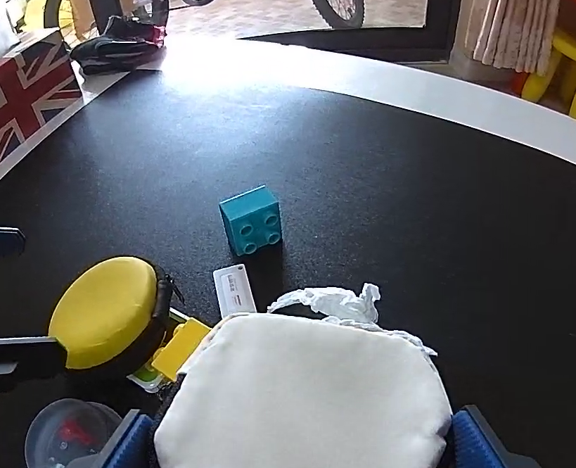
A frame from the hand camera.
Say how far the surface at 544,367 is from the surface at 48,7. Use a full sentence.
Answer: The surface at 544,367 and the surface at 48,7 are 179.4 centimetres apart.
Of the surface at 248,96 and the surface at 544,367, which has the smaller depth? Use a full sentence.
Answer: Checking the surface at 248,96 against the surface at 544,367, the one with less depth is the surface at 544,367.
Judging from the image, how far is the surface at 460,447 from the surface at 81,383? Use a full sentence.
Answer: The distance separating the surface at 460,447 and the surface at 81,383 is roughly 20.3 centimetres.
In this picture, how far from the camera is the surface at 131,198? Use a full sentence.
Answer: The surface at 131,198 has a depth from the camera of 32.0 centimetres.
